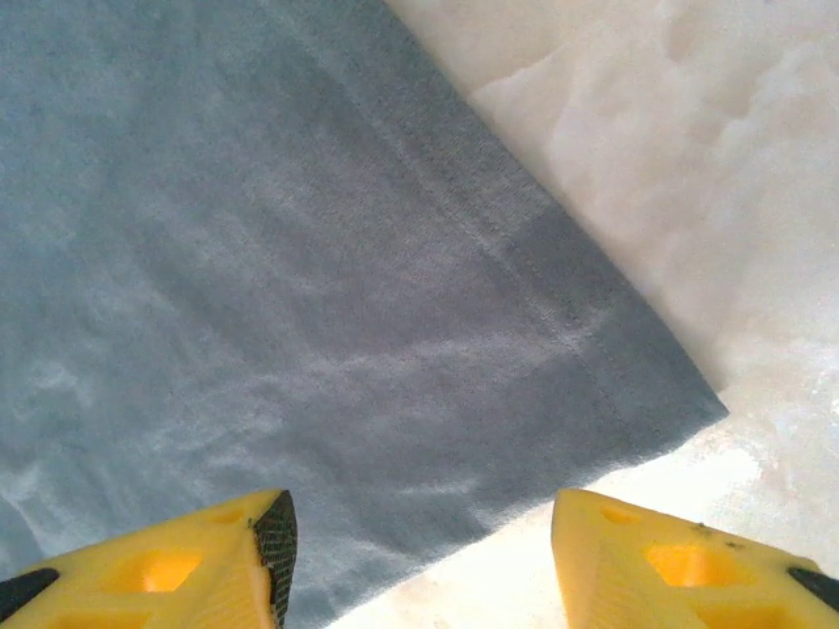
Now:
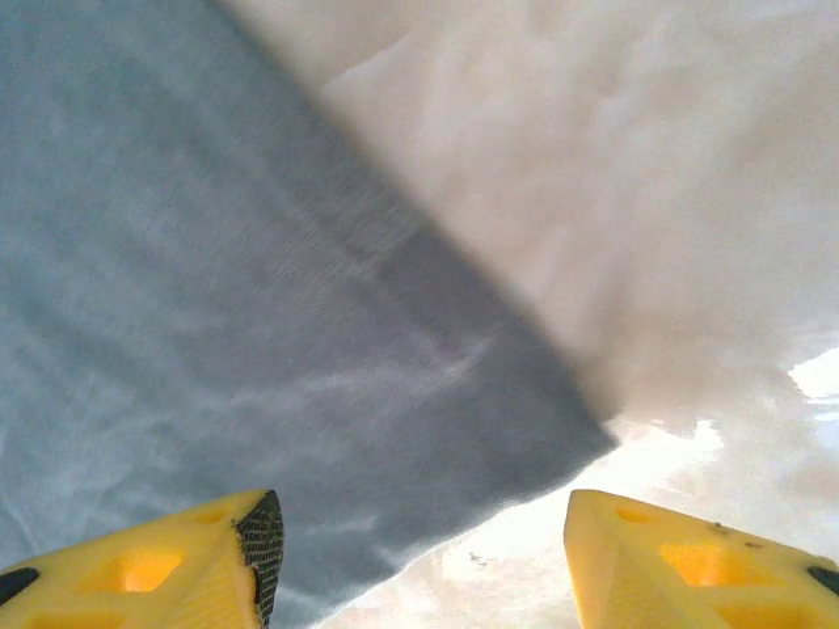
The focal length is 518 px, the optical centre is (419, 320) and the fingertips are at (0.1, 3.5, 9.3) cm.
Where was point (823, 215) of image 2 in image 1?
out of view
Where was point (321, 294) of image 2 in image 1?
[447, 264]
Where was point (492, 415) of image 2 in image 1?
[604, 383]
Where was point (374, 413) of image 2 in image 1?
[485, 378]
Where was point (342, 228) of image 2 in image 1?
[476, 204]
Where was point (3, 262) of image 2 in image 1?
[142, 224]
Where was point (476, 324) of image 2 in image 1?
[597, 297]
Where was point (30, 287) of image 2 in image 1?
[163, 248]
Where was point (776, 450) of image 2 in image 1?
out of view
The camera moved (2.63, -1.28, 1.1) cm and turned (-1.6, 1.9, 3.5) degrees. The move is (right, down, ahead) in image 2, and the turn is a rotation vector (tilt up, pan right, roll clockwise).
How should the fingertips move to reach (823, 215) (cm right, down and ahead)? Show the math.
Same point in image 1: out of view, so can't triangulate
Estimated depth ≈ 9.2 cm
Right of the camera = (x - centre x) × depth / focal length = (823 - 419) × 9.2 / 518 = 7.2 cm
Down from the camera = (y - centre y) × depth / focal length = (215 - 320) × 9.2 / 518 = -1.9 cm
Offset = (right, down, depth) - fingertips = (7.2, -1.9, 9.2) - (0.1, 3.5, 9.3) = (7.1, -5.4, -0.1) cm
Between the fingers? no
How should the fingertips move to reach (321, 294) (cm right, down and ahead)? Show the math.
Same point in image 1: (447, 264)
Lens distortion: small
Without the rotation = (447, 264) rotated by (1.6, -1.9, -3.5) degrees = (426, 248)
Parallax in x = 426 - 321 = 105 px
Pixels from centre = 426 - 419 = 7 px
Depth = (focal length × move right - pixels from centre × move ahead) / parallax = (518 × 2.63 - 7 × 1.1) / 105 = (1362.34 - 7.7) / 105 = 1354.64 / 105 = 12.9 cm
Right of the camera = (x - centre x) × depth / focal length = (321 - 419) × 12.9 / 518 = -2.4 cm
Down from the camera = (y - centre y) × depth / focal length = (294 - 320) × 12.9 / 518 = -0.6 cm
Offset = (right, down, depth) - fingertips = (-2.4, -0.6, 12.9) - (0.1, 3.5, 9.3) = (-2.5, -4.1, 3.6) cm
Between the fingers? no
